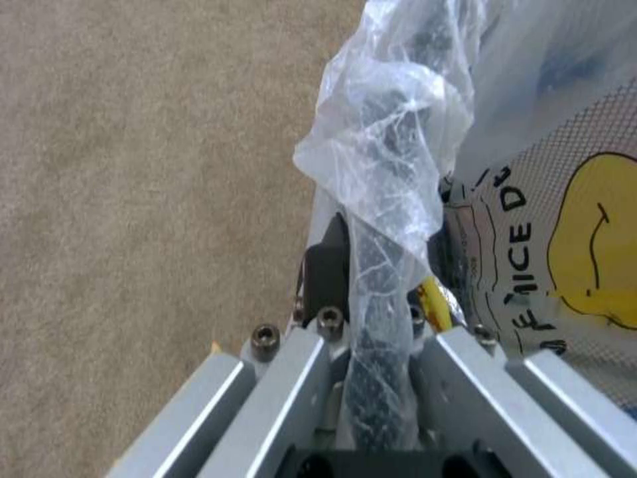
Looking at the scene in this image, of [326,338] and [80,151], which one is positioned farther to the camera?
[80,151]

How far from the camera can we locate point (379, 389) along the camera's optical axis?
0.317 feet

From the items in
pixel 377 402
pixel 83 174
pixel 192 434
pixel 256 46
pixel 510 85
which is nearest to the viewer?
pixel 192 434

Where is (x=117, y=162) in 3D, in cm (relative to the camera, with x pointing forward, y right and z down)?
(42.9, -26.6, -7.9)

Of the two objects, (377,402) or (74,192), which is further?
(74,192)

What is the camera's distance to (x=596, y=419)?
0.220ft

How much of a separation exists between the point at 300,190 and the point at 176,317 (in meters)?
0.203

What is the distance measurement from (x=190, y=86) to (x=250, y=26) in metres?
0.137

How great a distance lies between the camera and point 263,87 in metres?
0.509

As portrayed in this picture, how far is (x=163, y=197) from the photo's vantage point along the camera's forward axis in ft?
1.387

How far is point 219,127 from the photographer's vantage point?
0.473 meters

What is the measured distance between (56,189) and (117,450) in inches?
10.01

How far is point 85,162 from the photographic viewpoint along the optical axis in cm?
42.3

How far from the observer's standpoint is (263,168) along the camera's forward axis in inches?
18.28

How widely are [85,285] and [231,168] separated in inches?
8.07

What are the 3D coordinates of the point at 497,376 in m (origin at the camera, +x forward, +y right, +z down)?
(0.076, 0.043, 0.024)

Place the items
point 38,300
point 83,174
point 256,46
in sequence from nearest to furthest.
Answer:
point 38,300
point 83,174
point 256,46

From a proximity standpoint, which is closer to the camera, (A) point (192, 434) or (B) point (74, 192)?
(A) point (192, 434)

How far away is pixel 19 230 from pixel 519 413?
1.655 feet

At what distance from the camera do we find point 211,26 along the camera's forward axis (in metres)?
0.532

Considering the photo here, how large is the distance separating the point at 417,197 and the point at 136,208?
407mm

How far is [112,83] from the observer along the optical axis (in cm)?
47.1

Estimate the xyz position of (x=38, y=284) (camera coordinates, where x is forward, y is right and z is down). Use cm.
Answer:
(36.5, -31.5, 3.7)
